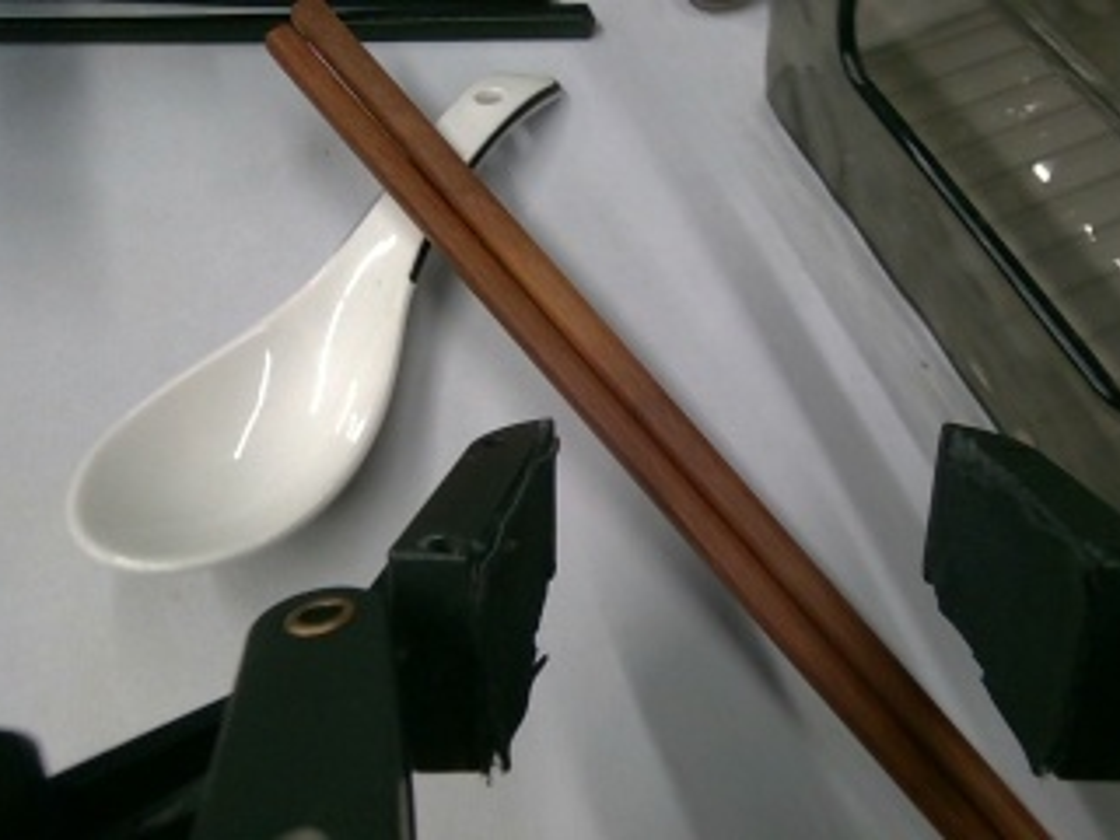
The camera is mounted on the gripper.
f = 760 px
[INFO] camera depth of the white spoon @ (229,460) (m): 0.131
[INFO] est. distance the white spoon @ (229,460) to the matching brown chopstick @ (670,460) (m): 0.077
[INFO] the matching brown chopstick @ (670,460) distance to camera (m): 0.123
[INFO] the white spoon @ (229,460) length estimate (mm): 62
